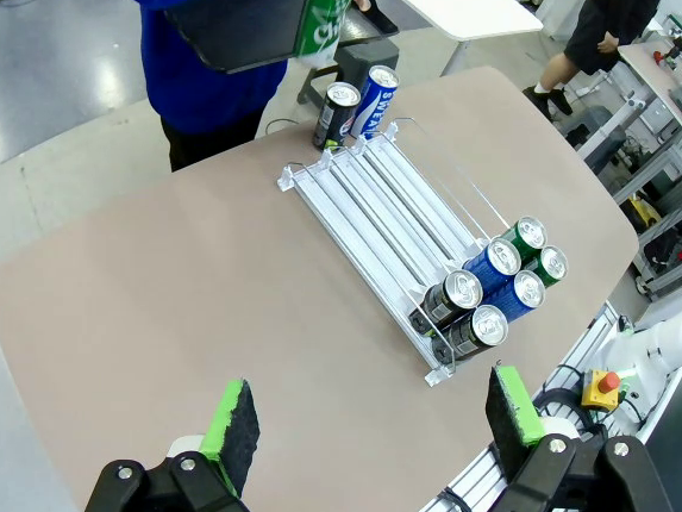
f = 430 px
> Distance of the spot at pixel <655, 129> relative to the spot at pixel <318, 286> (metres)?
3.651 metres.
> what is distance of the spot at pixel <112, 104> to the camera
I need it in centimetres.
168.4 centimetres.
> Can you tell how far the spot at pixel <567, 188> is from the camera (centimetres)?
86.2 centimetres.
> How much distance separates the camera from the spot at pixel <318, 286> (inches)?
23.6 inches.
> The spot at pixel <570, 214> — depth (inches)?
32.6 inches.
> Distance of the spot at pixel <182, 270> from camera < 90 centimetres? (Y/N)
Y.
